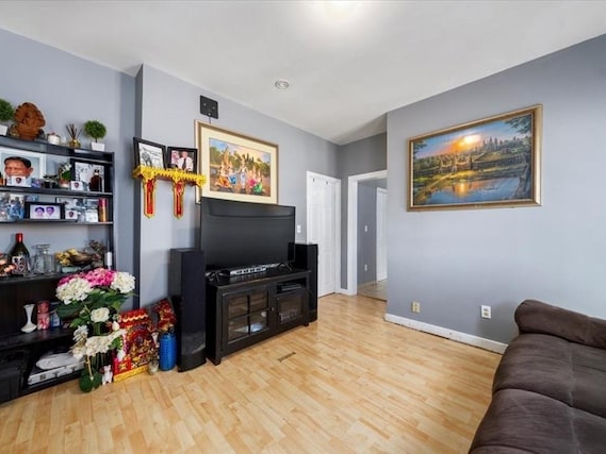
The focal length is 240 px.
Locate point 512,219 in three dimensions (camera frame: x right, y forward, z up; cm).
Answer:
(197, 236, 7)

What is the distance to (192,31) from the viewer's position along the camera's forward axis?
6.12ft

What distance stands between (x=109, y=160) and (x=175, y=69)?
1070mm

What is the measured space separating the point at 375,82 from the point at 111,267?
10.1 ft

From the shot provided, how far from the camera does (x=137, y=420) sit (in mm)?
1483

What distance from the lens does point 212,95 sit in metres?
2.70

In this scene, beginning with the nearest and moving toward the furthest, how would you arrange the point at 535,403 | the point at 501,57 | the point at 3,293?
the point at 535,403
the point at 3,293
the point at 501,57

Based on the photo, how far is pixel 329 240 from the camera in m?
4.31

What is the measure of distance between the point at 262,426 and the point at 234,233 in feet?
5.37

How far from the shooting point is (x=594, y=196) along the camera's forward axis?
6.63 ft

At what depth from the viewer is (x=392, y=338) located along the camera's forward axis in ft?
8.81

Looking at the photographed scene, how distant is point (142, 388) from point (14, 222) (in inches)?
61.2

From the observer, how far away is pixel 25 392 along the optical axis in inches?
63.9

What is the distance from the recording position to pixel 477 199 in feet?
8.31

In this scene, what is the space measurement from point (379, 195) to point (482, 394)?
13.5 feet

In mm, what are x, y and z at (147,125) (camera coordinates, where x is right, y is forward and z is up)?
(-1467, 2242, 951)

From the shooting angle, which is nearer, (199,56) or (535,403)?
(535,403)

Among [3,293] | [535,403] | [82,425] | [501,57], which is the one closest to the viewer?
[535,403]

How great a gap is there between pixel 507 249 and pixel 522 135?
106 centimetres

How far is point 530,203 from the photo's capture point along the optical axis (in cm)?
226

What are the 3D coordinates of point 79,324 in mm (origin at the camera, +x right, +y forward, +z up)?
(-1615, 1703, -706)

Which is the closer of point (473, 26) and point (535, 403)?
point (535, 403)

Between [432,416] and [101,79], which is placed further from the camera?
[101,79]
